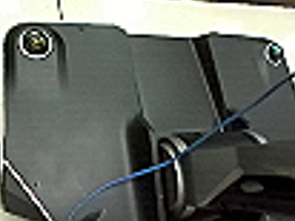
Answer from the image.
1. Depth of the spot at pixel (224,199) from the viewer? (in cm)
33.4 cm
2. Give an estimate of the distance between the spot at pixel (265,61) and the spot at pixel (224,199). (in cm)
43.1 cm
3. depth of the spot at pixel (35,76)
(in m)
0.441 m
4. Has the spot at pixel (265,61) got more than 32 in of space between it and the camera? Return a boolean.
false
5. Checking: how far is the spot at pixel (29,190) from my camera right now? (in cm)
38.4 cm
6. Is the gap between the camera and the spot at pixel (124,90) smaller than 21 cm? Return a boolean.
false
